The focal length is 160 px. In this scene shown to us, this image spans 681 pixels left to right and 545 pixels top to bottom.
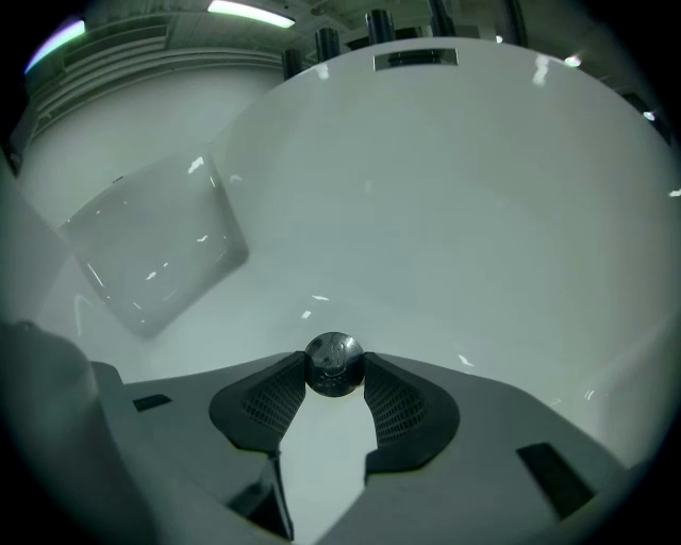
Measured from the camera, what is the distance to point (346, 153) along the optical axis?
0.21 m

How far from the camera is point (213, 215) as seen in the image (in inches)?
18.17

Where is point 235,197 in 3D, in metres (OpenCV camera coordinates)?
(-0.317, -0.242, 0.438)

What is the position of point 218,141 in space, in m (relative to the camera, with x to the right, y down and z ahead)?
(-0.382, -0.434, 0.369)

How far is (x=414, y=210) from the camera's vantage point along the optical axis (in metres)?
0.20

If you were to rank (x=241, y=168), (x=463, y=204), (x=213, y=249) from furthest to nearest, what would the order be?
(x=213, y=249)
(x=241, y=168)
(x=463, y=204)

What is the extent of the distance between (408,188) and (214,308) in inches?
20.70

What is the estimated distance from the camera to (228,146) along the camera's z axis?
355mm

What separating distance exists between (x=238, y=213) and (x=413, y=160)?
509 millimetres

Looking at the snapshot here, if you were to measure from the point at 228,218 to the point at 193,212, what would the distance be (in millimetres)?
124

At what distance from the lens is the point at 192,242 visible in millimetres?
420

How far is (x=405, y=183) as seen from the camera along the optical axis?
0.629ft

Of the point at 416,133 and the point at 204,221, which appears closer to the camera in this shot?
the point at 416,133

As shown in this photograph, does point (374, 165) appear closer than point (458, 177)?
No

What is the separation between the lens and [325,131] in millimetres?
209

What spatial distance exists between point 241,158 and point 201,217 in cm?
24.8

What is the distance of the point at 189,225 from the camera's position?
412mm
